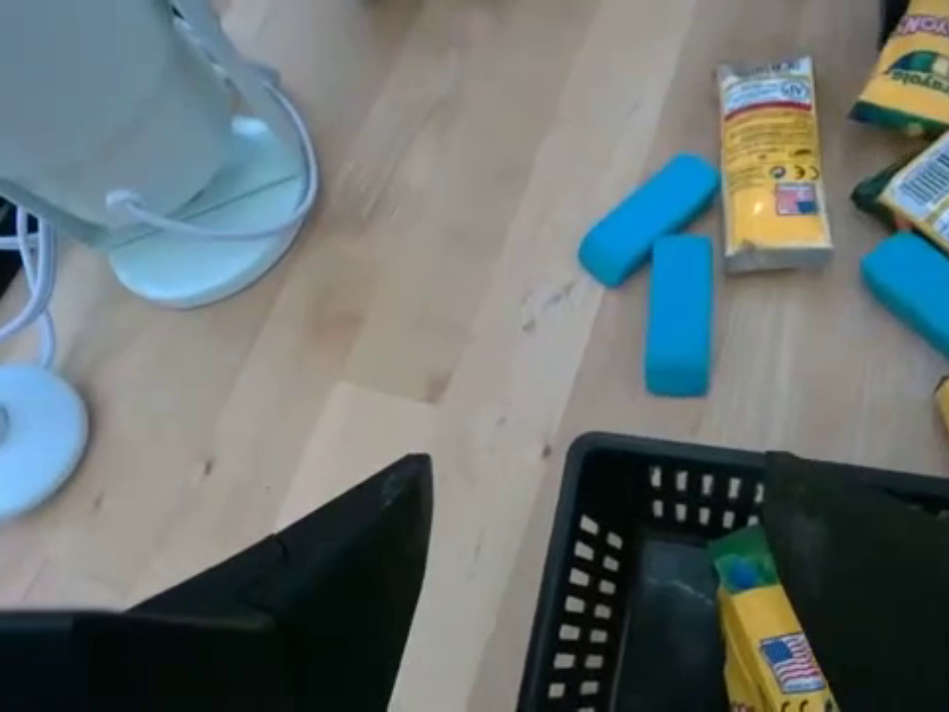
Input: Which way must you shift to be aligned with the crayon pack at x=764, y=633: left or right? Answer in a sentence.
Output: I'm going with right.
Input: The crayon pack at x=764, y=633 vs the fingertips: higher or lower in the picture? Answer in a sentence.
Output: In the picture, the crayon pack at x=764, y=633 appears lower than the fingertips.
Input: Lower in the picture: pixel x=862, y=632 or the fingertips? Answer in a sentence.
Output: Pixel x=862, y=632 is lower in the picture.
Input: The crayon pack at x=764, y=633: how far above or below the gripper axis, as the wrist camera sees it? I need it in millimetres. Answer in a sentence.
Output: That's 64 mm down, gripper frame.
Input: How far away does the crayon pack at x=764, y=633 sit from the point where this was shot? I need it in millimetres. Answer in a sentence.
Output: It's 161 mm away.
